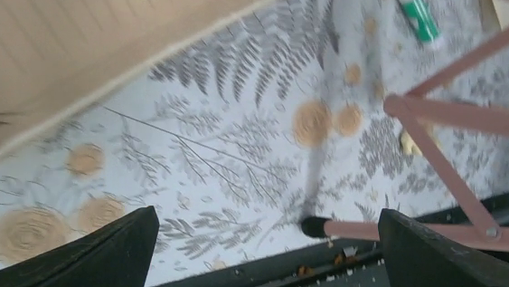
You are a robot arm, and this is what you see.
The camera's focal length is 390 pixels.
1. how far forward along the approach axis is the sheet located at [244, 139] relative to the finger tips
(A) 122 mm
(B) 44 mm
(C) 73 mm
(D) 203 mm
(A)
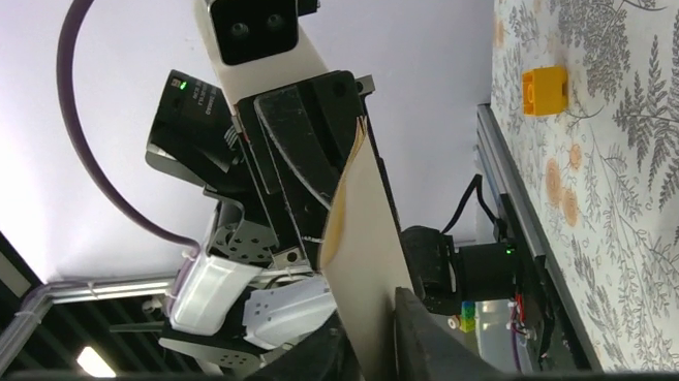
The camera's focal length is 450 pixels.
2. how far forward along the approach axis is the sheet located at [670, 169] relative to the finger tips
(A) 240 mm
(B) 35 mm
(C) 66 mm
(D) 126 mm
(C)
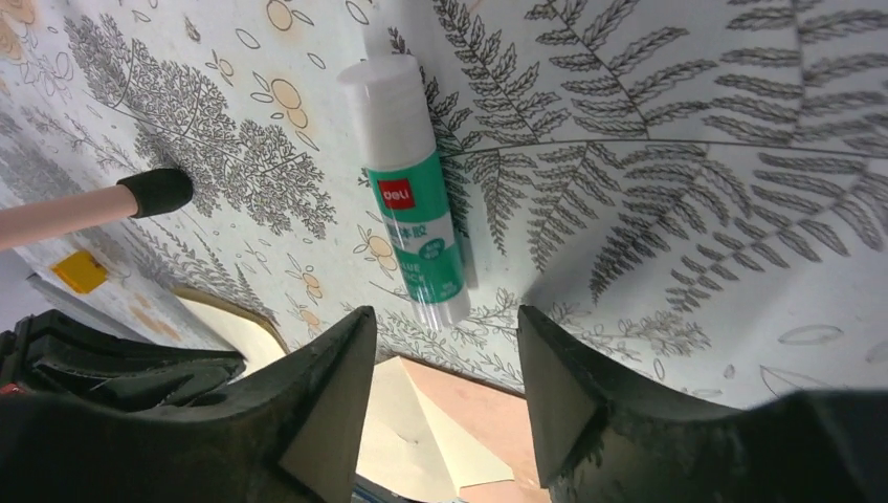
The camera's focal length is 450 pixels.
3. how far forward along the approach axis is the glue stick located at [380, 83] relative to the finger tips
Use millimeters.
16 mm
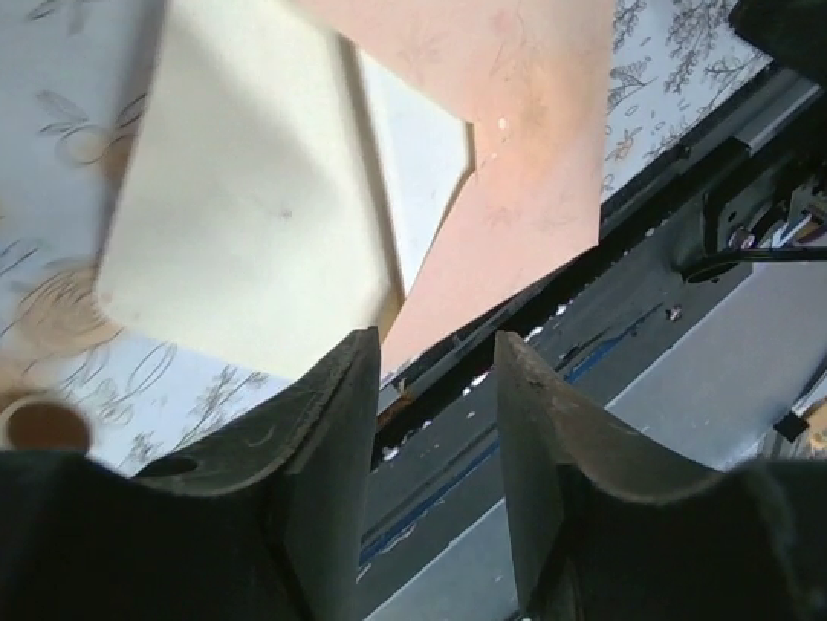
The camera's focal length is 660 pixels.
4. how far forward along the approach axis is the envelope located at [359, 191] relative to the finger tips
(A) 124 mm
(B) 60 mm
(B)
